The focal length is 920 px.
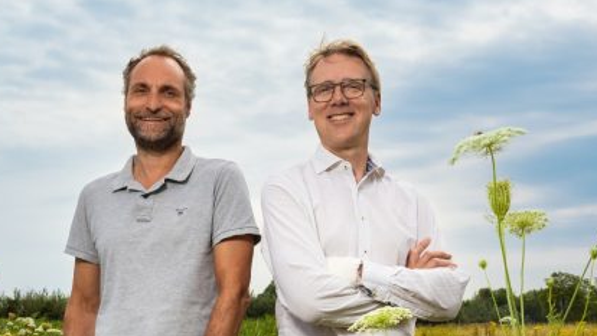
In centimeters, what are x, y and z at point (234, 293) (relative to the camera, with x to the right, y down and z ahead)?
(-22, 43, 313)

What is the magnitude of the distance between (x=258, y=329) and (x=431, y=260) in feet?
34.5

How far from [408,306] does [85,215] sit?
1.48m

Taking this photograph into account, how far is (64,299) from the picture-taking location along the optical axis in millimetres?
19242

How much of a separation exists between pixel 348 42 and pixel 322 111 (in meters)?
0.28

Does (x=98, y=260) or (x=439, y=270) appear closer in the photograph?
(x=439, y=270)

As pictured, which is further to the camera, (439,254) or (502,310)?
(502,310)

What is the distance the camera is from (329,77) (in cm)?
311

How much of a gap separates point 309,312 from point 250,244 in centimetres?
52

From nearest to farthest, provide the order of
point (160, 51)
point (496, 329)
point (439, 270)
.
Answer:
point (439, 270) < point (160, 51) < point (496, 329)

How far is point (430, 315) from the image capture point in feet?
9.95

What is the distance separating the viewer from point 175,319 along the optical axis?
318 cm

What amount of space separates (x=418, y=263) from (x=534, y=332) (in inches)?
424

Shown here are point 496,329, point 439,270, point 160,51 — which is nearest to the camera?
point 439,270

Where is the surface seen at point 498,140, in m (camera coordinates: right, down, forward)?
(0.45, -0.06, 2.11)

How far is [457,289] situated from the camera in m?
3.08

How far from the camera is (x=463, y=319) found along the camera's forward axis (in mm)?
19859

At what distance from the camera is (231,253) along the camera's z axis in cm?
320

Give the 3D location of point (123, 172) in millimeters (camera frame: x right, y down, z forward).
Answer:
(-693, 17, 3605)

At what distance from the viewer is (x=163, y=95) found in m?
3.46

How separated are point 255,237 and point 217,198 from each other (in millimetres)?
204

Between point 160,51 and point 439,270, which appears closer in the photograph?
point 439,270

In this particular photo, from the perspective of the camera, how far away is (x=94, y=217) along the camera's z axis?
3584 millimetres
